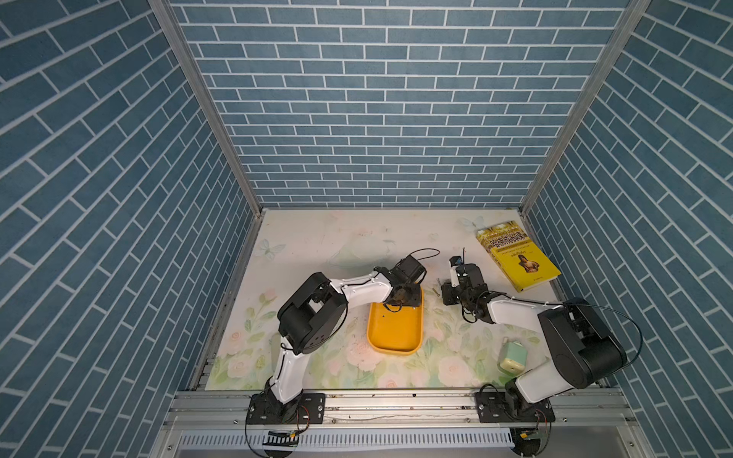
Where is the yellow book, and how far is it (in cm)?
(526, 267), 101.1 cm
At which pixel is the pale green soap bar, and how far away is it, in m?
(514, 361), 0.765 m
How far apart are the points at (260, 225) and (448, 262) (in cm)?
78.6
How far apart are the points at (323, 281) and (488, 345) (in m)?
0.603
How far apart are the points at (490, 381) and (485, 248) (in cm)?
47.4
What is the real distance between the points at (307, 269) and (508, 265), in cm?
73.3
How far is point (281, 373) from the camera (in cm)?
58.7
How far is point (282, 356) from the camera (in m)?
0.568
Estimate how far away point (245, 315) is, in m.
0.925
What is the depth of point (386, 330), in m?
0.890
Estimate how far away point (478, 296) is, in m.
0.748
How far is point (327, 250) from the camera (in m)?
1.091
